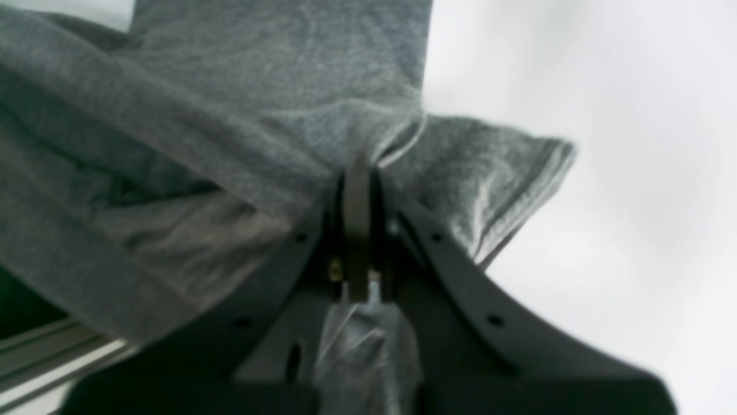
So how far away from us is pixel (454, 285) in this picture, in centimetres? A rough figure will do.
~7 centimetres.

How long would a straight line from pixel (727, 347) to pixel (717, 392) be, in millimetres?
~28 millimetres.

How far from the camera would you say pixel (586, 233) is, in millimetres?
~177 millimetres.

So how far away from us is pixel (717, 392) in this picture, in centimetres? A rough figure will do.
~18 centimetres.

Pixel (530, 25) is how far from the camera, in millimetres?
~176 millimetres.

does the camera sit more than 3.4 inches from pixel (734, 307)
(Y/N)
Y.

